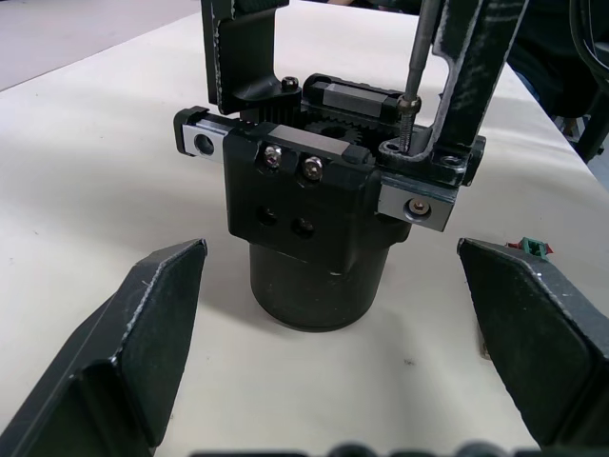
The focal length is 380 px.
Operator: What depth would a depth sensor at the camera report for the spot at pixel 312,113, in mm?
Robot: 112 mm
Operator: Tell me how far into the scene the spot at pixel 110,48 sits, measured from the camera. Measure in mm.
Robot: 337 mm
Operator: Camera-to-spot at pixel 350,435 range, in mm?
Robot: 98 mm
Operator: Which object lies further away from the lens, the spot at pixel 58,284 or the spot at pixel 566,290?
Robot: The spot at pixel 58,284
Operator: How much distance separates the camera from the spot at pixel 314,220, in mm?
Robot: 86 mm
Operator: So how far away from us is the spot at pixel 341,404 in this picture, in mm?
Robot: 104 mm
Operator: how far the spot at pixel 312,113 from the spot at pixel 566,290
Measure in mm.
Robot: 79 mm
